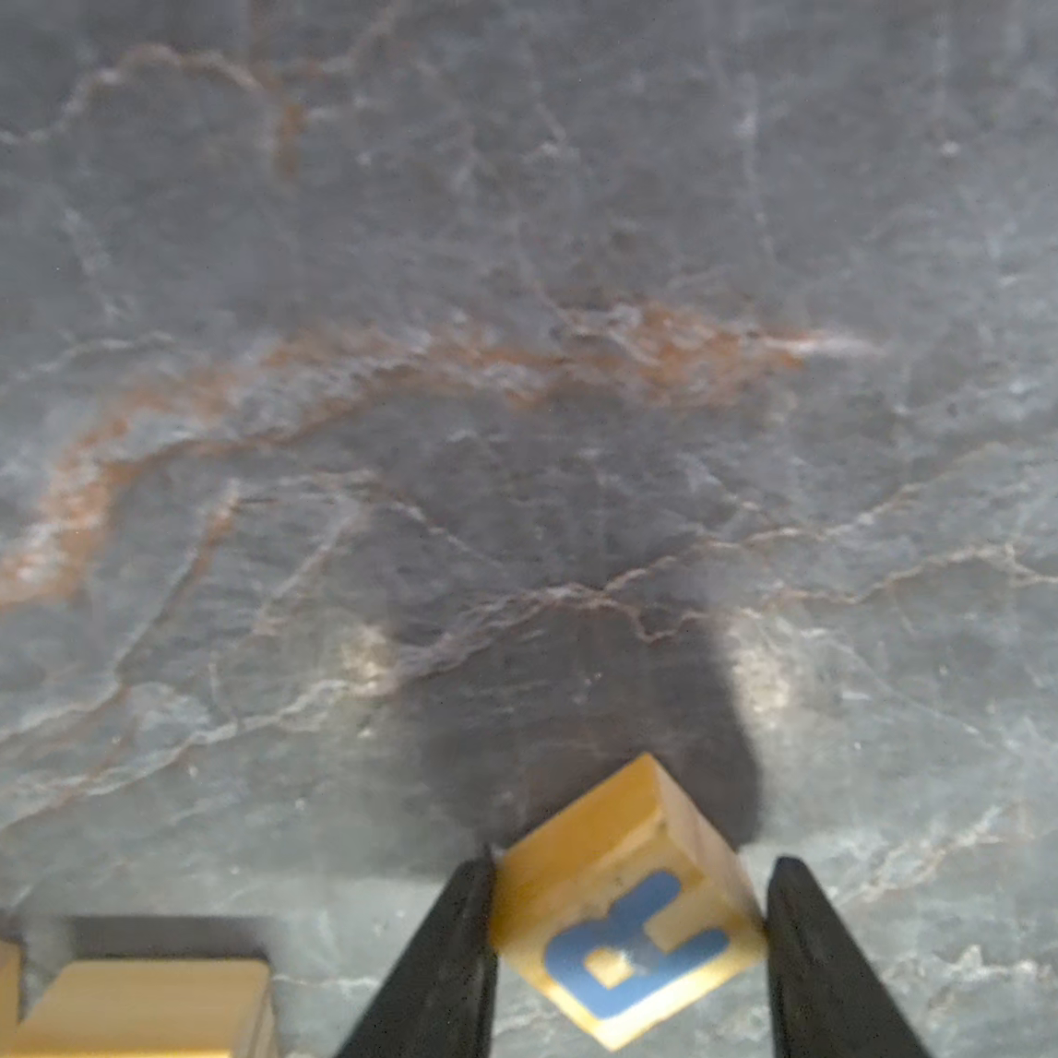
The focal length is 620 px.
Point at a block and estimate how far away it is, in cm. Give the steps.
Position in the image: (622, 912)
Opposite edges: (555, 816), (688, 1004)
Size in the image = √((688 - 555)² + (1004 - 816)²) = 230 px
Real size ≈ 3.2 cm
Distance from the camera = focal length × real size / size in the image = 620 × 3.2 / 230 = 8.6 cm
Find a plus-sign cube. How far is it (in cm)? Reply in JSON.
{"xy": [136, 1031], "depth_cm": 8.9}
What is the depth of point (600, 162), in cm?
6.9
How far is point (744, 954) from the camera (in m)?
0.090
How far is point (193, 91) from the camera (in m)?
0.063
